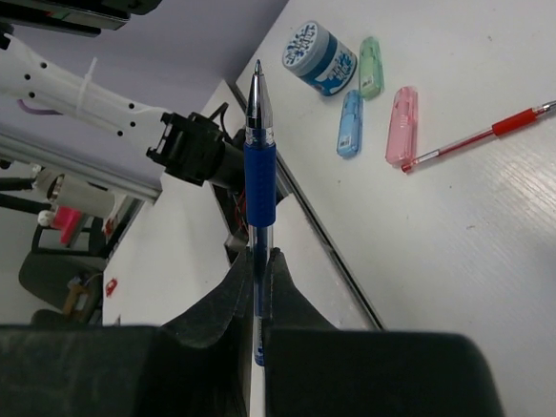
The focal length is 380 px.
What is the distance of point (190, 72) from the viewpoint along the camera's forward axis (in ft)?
2.422

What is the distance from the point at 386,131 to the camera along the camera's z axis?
0.397 meters

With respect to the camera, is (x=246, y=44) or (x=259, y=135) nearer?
(x=259, y=135)

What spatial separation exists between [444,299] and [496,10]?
266mm

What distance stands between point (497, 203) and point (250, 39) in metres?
0.599

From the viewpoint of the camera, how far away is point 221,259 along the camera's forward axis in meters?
0.565

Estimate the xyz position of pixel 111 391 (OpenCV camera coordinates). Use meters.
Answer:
(-0.014, 0.015, 0.030)

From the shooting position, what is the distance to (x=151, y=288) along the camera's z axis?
734mm

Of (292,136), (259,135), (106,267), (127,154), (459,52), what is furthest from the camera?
(106,267)

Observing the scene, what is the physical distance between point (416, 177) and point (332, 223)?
0.106m

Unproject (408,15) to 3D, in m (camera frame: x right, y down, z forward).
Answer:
(0.149, -0.220, 0.425)

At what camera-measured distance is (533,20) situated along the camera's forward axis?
0.310m

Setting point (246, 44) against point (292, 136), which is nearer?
point (292, 136)

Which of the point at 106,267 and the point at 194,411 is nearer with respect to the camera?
the point at 194,411

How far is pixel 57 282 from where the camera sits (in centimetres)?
246.9

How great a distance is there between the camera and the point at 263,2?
0.700 metres

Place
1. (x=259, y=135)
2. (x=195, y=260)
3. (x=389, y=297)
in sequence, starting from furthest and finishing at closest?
1. (x=195, y=260)
2. (x=389, y=297)
3. (x=259, y=135)

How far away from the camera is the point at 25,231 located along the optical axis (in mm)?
2425

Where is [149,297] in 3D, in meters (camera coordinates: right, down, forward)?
(-0.252, 0.174, 0.729)

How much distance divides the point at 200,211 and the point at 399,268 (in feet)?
1.383

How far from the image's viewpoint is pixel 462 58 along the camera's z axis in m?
0.353

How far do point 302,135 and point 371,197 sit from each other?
0.166 meters

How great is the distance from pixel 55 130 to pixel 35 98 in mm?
328
